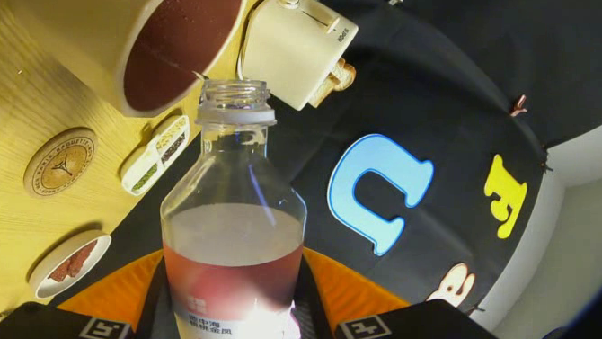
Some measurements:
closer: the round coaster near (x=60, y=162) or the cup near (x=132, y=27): cup
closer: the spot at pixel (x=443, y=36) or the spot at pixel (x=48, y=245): spot at pixel (x=48, y=245)
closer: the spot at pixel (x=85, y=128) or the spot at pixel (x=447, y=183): spot at pixel (x=85, y=128)
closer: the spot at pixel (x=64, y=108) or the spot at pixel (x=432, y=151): spot at pixel (x=64, y=108)
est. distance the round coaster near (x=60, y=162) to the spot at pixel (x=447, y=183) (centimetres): 97.1
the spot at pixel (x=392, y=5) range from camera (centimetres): 84.3
